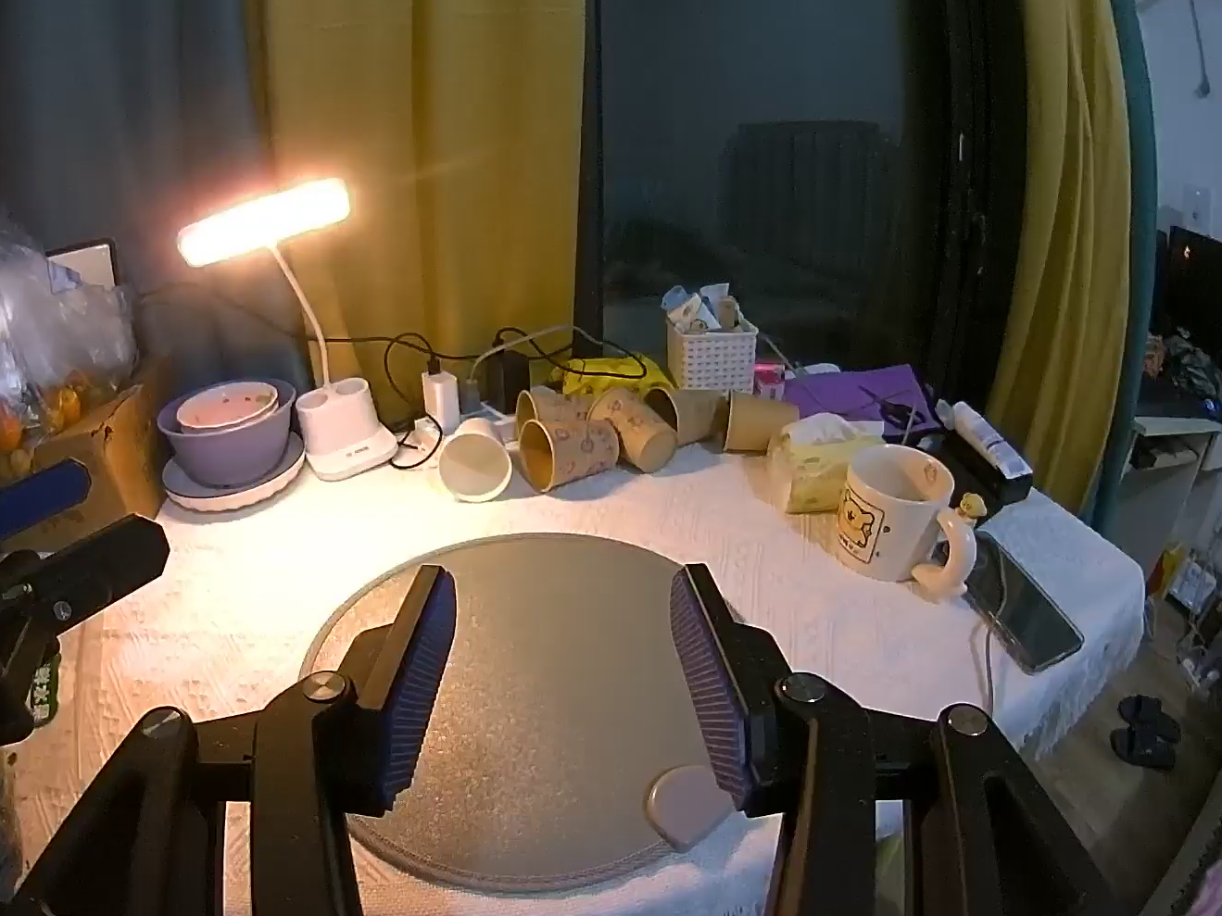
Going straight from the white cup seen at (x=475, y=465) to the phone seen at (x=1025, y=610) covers 21 in.
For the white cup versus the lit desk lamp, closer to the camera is the lit desk lamp.
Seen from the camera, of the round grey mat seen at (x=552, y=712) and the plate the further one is the plate.
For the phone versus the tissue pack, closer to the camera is the phone.
